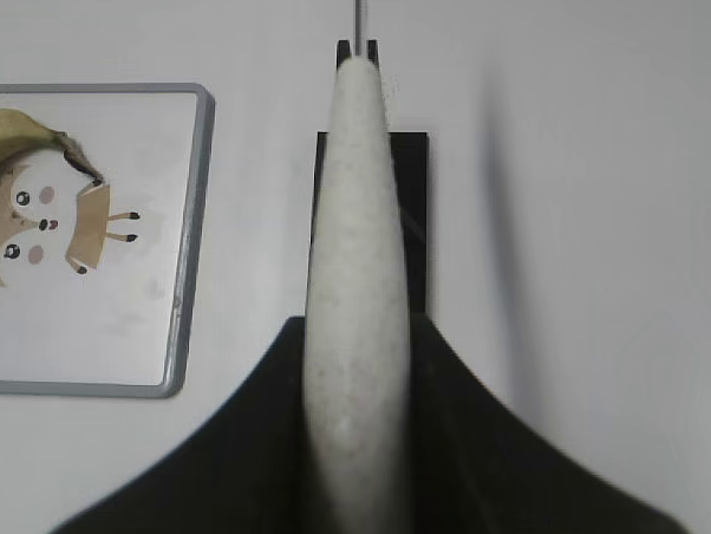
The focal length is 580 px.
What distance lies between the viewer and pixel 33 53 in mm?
447

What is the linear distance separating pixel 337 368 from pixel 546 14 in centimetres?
40.6

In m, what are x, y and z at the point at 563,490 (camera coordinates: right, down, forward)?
(0.023, 0.025, 0.065)

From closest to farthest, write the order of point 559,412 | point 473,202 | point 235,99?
point 559,412, point 473,202, point 235,99

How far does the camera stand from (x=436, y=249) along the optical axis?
389 millimetres

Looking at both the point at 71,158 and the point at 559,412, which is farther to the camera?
the point at 71,158

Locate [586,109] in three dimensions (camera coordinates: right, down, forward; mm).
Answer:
(161, -110, 400)

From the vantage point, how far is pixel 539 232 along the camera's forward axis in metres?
0.385

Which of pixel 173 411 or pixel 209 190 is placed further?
pixel 209 190

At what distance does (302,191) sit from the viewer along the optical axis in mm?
406

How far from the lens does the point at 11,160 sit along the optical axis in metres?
0.423

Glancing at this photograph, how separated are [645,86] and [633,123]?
0.097ft

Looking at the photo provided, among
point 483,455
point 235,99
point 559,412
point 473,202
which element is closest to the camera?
point 483,455

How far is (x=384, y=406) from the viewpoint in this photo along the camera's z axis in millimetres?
95

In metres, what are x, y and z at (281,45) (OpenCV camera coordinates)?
(-0.056, -0.167, 0.432)

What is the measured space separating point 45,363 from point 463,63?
354 millimetres

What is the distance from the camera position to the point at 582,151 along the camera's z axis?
0.393 m

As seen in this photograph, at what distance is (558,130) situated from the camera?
398mm

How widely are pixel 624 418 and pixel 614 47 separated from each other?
0.835 feet

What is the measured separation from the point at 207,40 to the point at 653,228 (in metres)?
0.346

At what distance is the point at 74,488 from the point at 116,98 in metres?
0.268

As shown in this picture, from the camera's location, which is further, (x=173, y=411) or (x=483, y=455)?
(x=173, y=411)

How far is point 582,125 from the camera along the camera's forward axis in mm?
397
